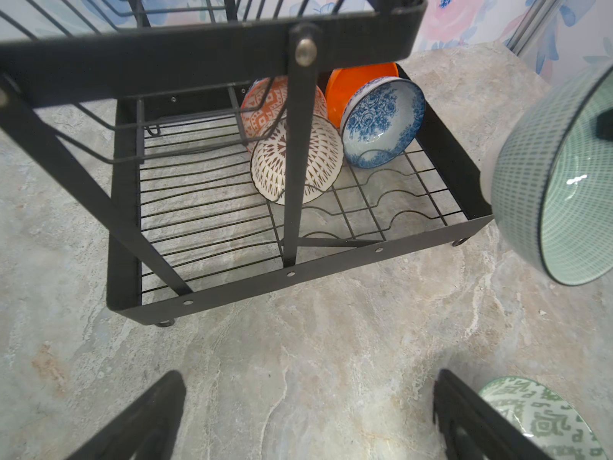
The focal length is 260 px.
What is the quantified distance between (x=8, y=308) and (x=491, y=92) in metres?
0.808

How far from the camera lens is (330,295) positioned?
30.2cm

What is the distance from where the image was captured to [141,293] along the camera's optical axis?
264 mm

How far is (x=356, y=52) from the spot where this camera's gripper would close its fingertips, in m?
0.120

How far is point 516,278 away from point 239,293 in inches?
13.75

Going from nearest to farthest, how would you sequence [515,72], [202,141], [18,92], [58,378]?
[18,92]
[58,378]
[202,141]
[515,72]

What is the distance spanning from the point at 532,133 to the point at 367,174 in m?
0.272

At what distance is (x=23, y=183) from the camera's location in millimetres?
344

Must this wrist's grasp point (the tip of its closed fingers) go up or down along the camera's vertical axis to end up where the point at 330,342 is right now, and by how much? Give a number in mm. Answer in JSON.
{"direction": "down", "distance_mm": 62}

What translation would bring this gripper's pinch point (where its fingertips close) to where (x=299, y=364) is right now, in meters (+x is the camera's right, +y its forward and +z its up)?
(-0.008, 0.173, -0.078)

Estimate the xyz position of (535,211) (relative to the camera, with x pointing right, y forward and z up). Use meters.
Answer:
(0.108, 0.120, 0.008)

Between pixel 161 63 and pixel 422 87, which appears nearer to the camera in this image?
pixel 161 63

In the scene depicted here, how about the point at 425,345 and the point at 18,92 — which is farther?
the point at 425,345

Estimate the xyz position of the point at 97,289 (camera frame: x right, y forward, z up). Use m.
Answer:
(-0.231, 0.286, -0.062)

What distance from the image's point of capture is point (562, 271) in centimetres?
14.8

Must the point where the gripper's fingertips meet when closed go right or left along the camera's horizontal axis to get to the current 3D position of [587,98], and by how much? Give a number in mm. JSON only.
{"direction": "right", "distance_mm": 117}

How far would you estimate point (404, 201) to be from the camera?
1.230 feet

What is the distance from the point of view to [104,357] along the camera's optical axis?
0.256 m

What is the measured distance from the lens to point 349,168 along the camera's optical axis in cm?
39.6

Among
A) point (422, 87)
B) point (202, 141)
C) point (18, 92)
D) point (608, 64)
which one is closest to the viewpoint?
point (18, 92)

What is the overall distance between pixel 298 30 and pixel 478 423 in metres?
0.124

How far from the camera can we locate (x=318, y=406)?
24.9cm

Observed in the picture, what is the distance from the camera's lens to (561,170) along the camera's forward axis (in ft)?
0.560

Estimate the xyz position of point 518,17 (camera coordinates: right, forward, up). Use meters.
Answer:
(0.490, 0.597, 0.457)

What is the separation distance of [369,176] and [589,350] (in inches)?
12.68

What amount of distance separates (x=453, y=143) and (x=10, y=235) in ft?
1.822

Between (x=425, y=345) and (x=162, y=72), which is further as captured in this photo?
(x=425, y=345)
